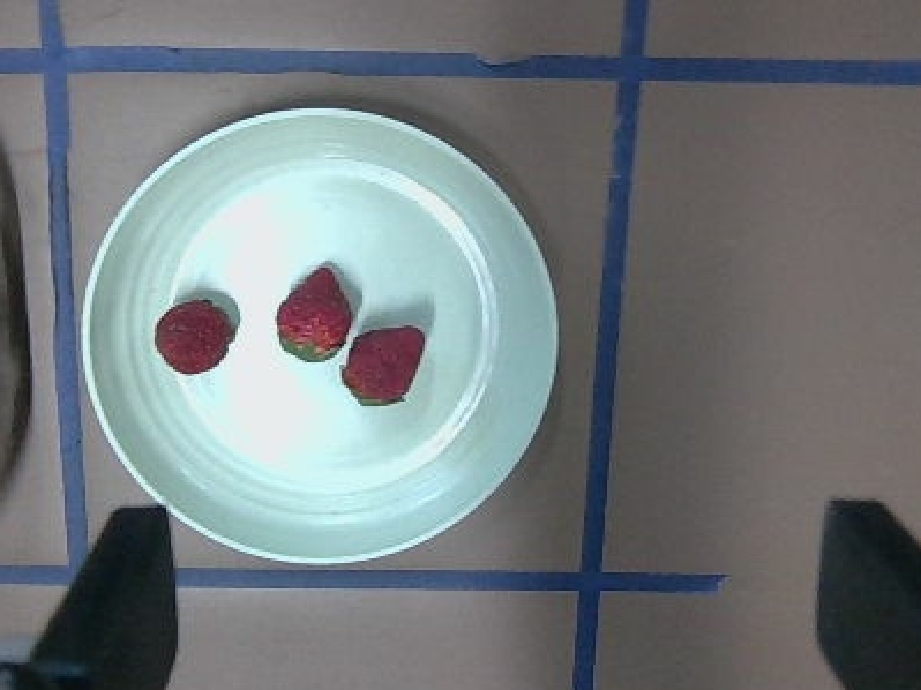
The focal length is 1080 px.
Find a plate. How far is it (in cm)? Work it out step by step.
Position in the image: (446, 208)
Edges: (81, 336), (557, 336)
Size in pixels = 557 − 81 = 476 px
True size ≈ 19.7 cm
Distance from the camera = focal length × true size ÷ size in pixels = 1080 × 19.7 ÷ 476 = 44.7 cm
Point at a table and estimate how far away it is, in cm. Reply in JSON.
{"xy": [859, 301], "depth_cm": 47.0}
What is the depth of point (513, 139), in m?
0.452
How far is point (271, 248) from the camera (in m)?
0.456
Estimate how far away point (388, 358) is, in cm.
44.2
